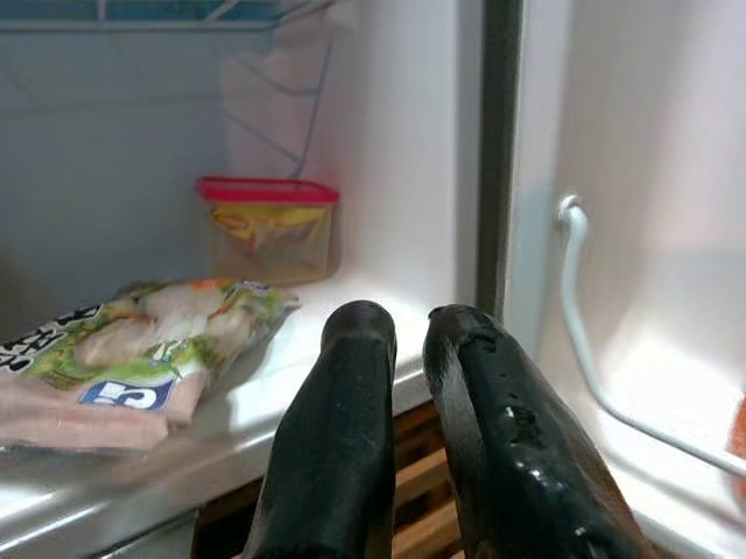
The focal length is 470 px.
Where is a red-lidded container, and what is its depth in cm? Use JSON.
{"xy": [271, 232], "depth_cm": 35.8}
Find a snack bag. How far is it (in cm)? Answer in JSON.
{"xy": [114, 372], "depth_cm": 23.0}
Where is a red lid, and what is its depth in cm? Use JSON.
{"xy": [216, 189], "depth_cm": 35.5}
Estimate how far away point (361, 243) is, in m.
0.315
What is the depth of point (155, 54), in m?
0.349
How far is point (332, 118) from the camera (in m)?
0.315
